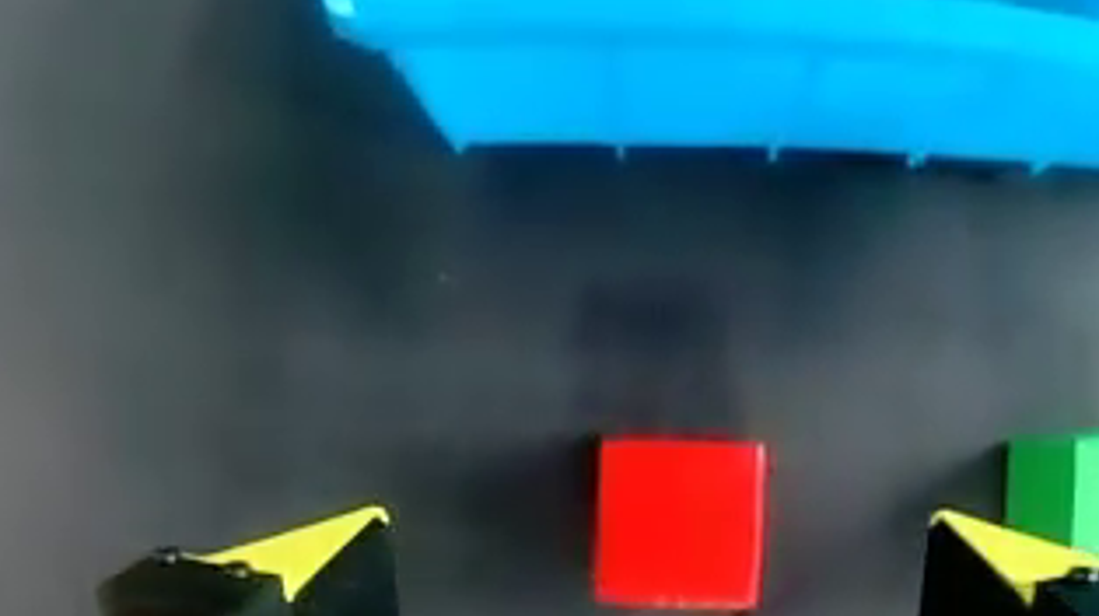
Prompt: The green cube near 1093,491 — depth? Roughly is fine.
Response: About 12 centimetres from the camera.

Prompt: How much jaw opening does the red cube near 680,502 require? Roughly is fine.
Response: Best guess: 3 centimetres.

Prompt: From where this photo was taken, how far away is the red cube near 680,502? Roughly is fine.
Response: 13 centimetres, roughly.

